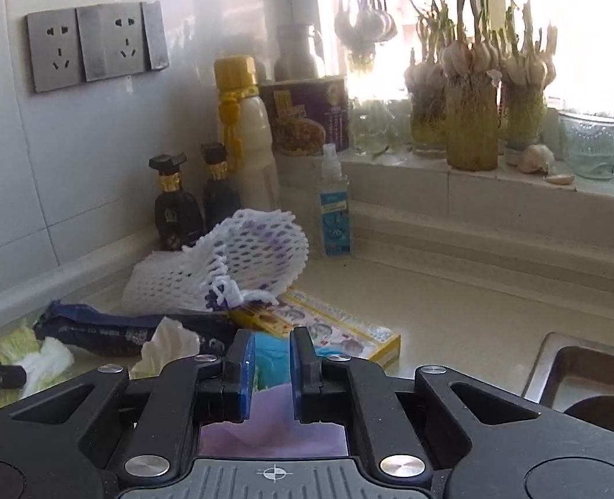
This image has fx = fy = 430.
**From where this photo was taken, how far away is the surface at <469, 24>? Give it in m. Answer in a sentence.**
It's roughly 0.381 meters from the lens.

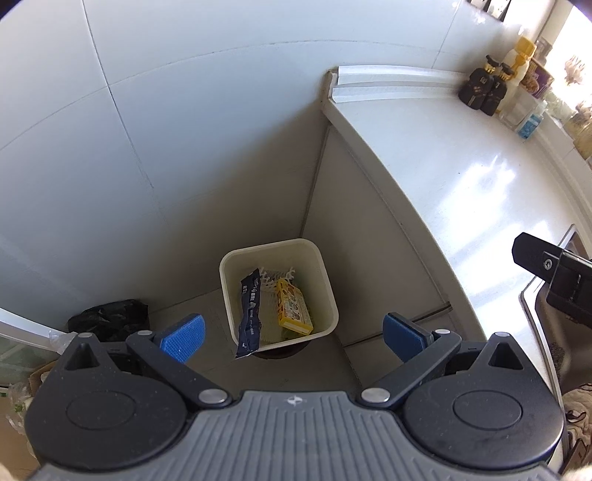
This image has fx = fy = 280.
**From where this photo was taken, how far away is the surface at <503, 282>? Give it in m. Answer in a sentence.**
It's roughly 0.329 meters from the lens.

